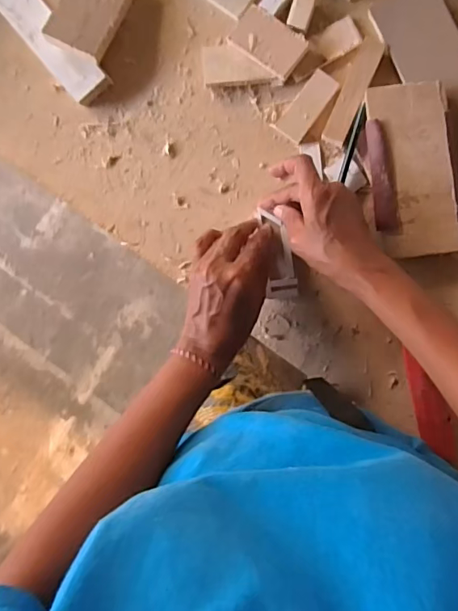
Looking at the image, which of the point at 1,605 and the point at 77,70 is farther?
the point at 77,70

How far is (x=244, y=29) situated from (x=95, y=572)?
43.5 cm

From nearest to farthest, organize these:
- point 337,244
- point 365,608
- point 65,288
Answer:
1. point 365,608
2. point 337,244
3. point 65,288

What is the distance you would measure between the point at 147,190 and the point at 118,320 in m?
0.943

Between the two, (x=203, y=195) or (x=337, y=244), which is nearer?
(x=337, y=244)

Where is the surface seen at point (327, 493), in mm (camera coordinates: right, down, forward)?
(55, 100, 264)

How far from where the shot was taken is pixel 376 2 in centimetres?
41.2

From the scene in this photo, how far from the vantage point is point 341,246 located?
366mm

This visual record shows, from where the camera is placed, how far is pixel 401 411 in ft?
1.468

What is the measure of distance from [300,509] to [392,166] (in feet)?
0.962

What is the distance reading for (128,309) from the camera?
138.7 cm

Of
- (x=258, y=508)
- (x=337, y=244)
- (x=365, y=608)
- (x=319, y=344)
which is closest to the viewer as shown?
(x=365, y=608)

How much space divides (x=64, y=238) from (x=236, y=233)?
1.113 m

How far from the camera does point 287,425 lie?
1.110 feet

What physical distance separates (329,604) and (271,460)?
11.0 cm

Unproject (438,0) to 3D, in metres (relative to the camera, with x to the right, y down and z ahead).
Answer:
(0.190, -0.279, 0.390)

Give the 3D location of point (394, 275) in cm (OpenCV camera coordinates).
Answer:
(12.8, -2.4, 35.3)

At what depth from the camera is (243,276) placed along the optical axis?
15.26 inches

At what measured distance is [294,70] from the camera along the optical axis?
437 millimetres

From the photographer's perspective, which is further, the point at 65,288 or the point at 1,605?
the point at 65,288

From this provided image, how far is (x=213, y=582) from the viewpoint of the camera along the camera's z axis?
22.9 centimetres

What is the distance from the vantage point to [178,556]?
0.798ft

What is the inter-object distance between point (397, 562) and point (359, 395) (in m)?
0.239
